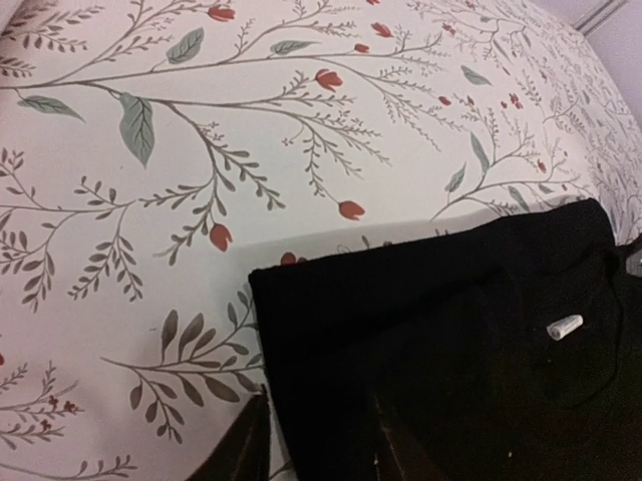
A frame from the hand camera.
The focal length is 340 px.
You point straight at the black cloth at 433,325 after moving 4.4cm to the right and 0.2cm up.
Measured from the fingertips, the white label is 15.5cm away.
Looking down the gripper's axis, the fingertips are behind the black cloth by 3.6cm.
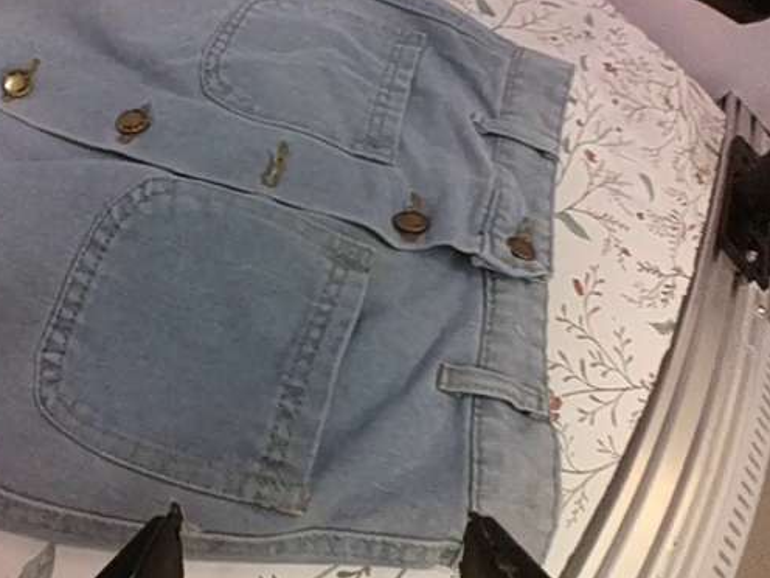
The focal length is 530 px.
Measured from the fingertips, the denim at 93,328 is 14.7cm away.
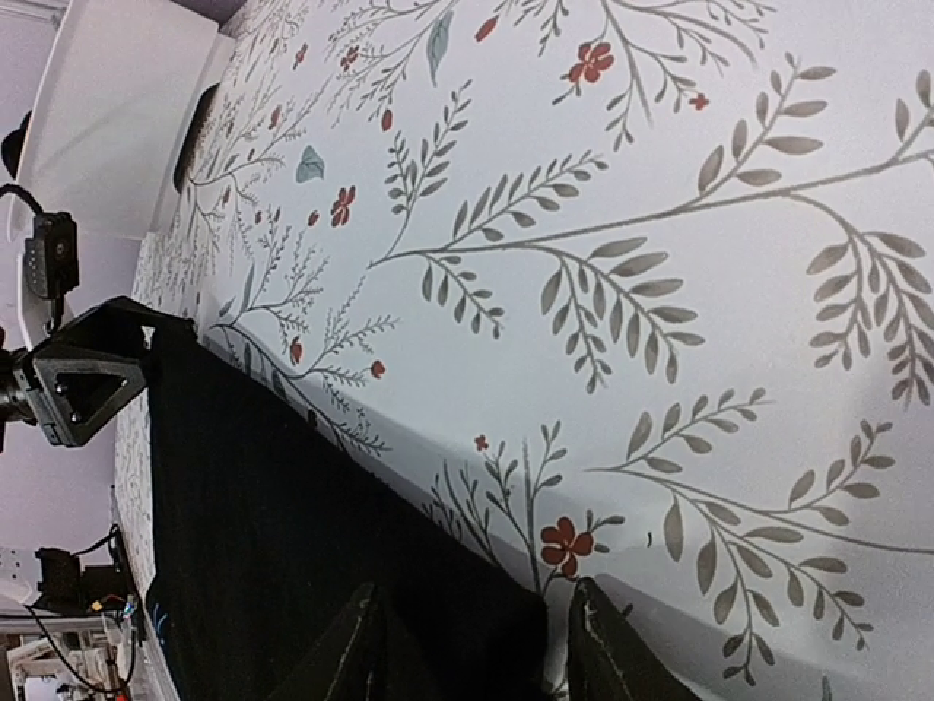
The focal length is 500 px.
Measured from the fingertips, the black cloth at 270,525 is 11.1cm away.
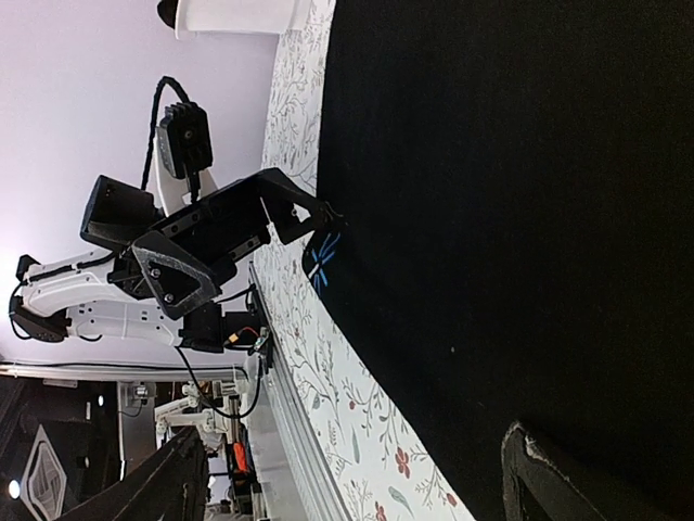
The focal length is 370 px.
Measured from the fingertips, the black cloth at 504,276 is 7.2cm away.
